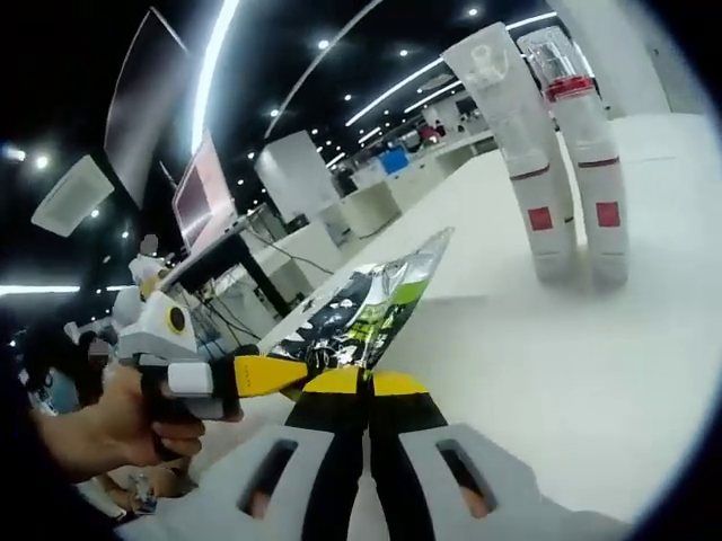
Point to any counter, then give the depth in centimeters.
x=542, y=361, 10 centimetres

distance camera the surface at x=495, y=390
Looks like 10 centimetres.

